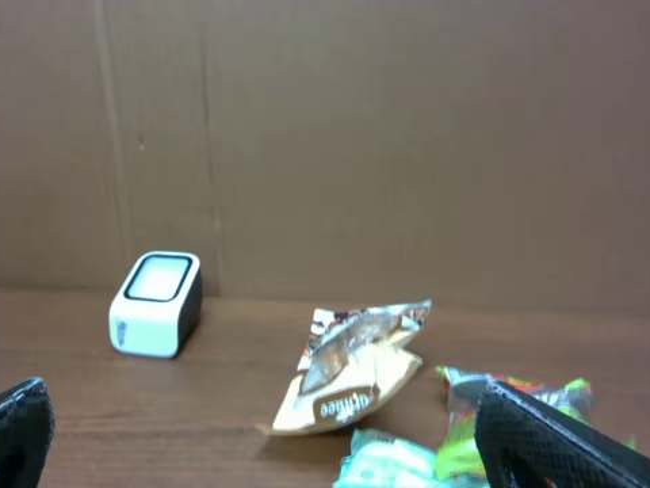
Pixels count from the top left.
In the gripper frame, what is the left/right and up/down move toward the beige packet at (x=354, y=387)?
right 8.1cm, then down 20.9cm
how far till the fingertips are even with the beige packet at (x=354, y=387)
around 23.1cm
